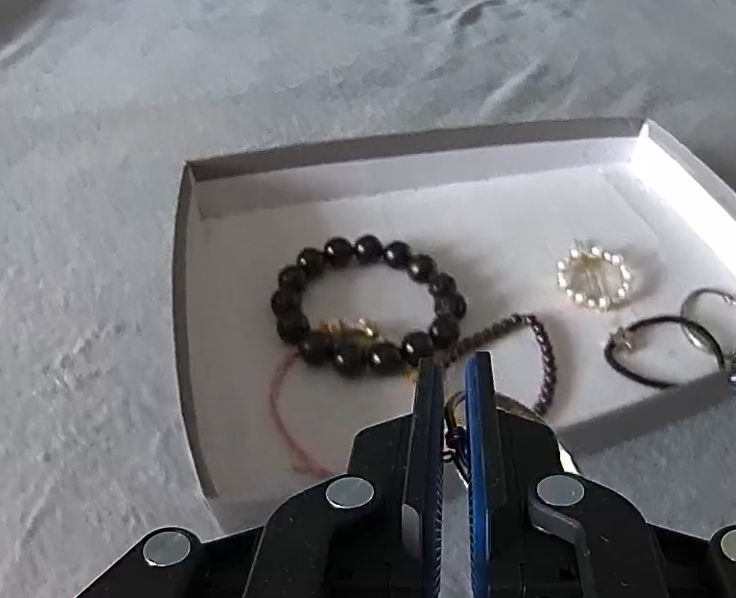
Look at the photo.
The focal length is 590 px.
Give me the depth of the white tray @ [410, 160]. 32.6 cm
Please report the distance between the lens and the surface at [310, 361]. 24.6 cm
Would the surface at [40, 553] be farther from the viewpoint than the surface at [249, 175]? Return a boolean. false
